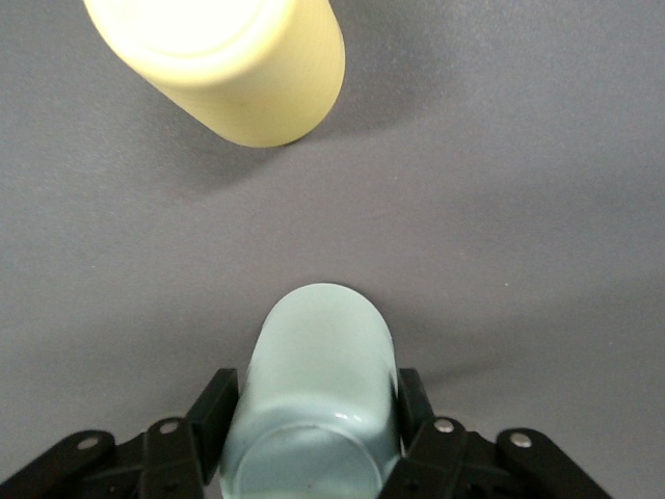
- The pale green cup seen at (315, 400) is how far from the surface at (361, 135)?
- 11.9 centimeters.
